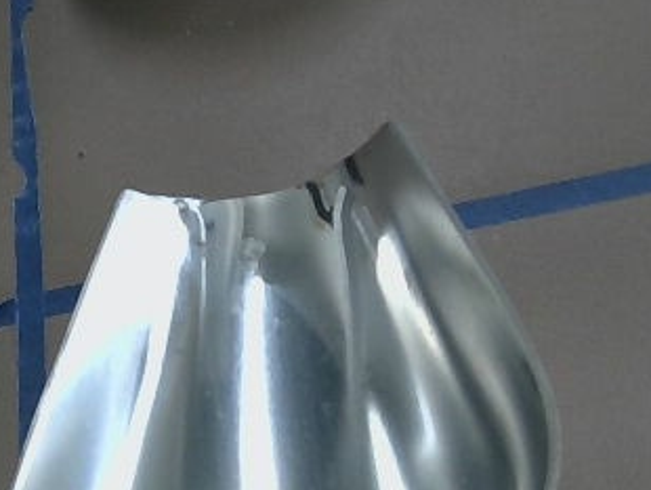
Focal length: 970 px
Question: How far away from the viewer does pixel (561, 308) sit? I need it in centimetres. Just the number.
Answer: 29.9

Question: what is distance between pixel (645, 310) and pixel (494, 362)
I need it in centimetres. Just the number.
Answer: 11.6

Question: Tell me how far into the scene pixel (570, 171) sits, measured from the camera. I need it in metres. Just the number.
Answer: 0.321

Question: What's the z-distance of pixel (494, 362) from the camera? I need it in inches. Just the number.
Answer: 7.7

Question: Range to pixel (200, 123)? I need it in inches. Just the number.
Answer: 13.7

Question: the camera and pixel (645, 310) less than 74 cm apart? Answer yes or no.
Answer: yes

